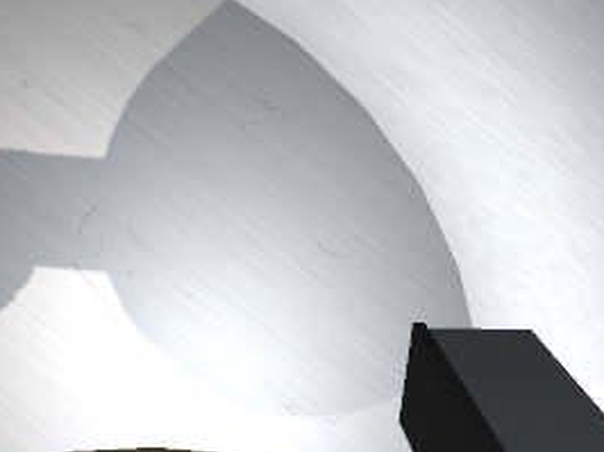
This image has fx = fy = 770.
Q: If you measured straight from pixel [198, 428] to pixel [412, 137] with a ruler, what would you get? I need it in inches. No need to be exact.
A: Around 2 in.
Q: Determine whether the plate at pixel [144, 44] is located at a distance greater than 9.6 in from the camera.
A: No.
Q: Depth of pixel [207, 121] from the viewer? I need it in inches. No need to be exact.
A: Around 4 in.
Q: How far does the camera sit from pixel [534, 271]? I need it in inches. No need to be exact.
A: Around 5 in.
